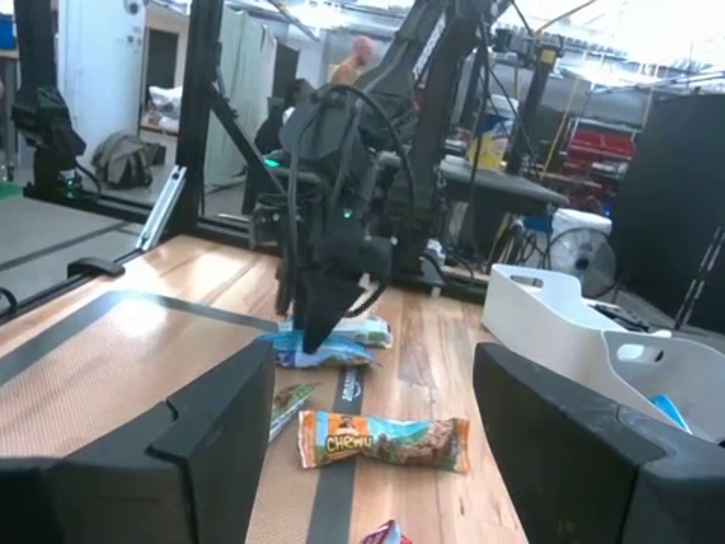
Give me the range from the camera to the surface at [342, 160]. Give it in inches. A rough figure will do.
16 inches
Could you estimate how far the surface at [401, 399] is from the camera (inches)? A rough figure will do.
18 inches
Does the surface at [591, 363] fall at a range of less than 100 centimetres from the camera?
yep
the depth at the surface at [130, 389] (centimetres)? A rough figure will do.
38 centimetres
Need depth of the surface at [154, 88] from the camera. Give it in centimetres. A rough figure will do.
476 centimetres
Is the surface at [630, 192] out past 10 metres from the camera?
nope
